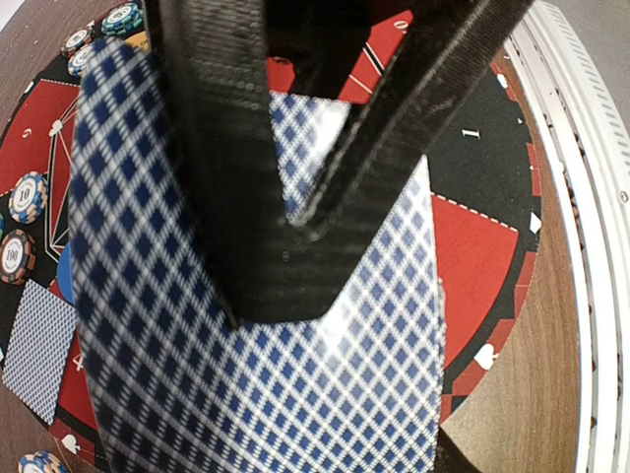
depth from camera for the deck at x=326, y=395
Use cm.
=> 5.2 centimetres
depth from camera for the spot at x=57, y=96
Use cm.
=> 22.0 centimetres
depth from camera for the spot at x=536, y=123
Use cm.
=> 21.7 centimetres
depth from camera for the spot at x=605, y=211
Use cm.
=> 19.6 centimetres
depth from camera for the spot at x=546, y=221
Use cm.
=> 19.3 centimetres
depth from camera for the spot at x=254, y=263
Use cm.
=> 4.3 centimetres
